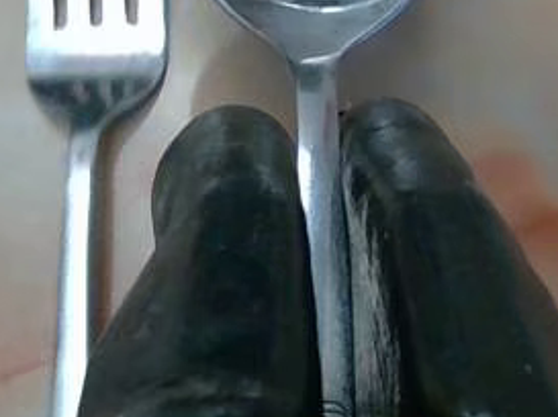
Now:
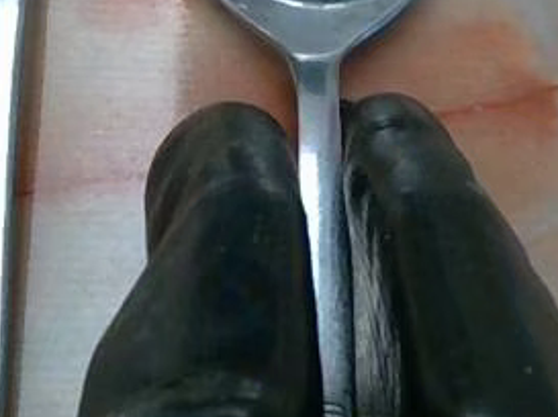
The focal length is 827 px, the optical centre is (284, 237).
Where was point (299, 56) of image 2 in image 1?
moved
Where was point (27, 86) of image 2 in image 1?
[100, 253]
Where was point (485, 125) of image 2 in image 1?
hidden
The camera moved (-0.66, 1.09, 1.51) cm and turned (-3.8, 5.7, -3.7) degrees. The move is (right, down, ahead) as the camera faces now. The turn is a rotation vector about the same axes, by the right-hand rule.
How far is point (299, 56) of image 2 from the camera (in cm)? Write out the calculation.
In image 1: it moved, so can't triangulate
Estimated depth ≈ 11.2 cm
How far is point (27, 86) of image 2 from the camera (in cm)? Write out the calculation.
In image 1: (100, 253)
Lens distortion: small
With the camera's turn undone = (100, 253) rotated by (3.8, -5.7, 3.7) degrees = (12, 183)
Parallax in y = 183 − 86 = 97 px
Pixels from centre = 183 − 237 = -54 px
Depth = (focal length × move down − pixels from centre × move ahead) ÷ parallax = (827 × 1.09 − (-54) × 1.51) ÷ 97 = (901.43 − (-81.54)) ÷ 97 = 982.97 ÷ 97 = 10.1 cm
